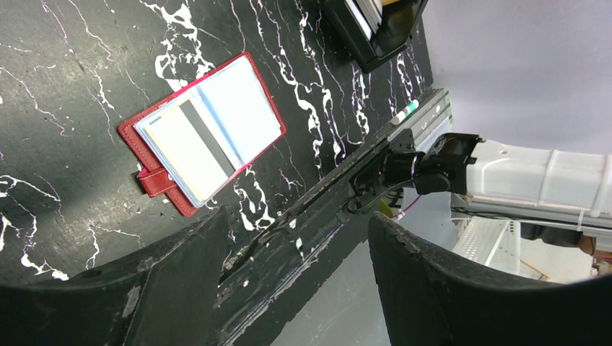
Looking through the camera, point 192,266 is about 0.102 metres away.
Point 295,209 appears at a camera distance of 0.411 metres.
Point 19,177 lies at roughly 0.219 metres from the camera.
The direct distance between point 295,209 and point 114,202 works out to 0.213 metres.
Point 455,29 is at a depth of 0.615 metres.
